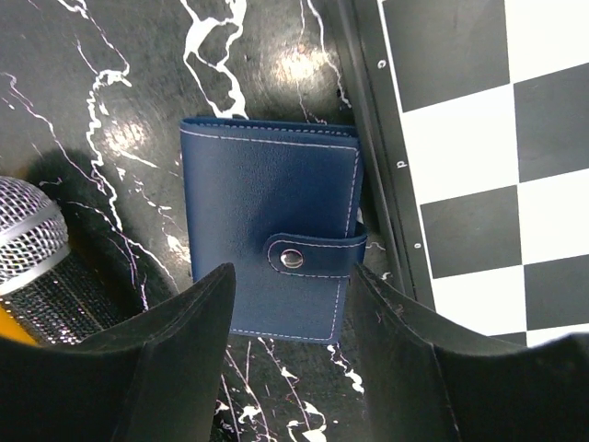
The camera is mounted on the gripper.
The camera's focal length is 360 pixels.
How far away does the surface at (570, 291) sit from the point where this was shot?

14.7 cm

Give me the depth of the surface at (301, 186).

14.0 cm

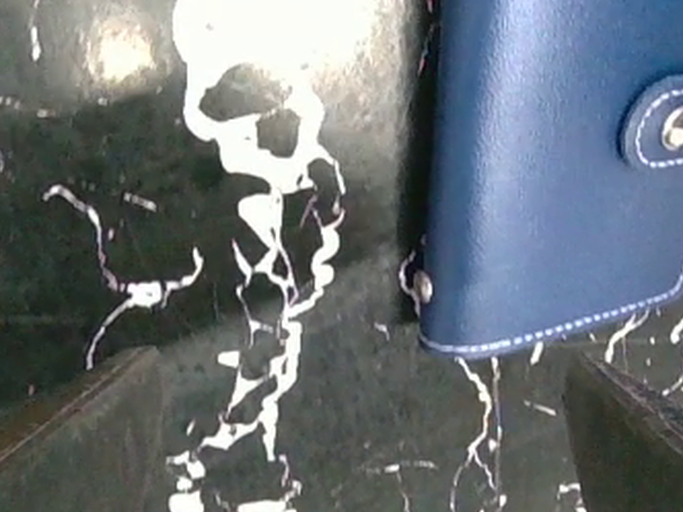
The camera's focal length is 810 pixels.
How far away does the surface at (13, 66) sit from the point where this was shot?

13.0 cm

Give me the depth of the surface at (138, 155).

14.5 cm

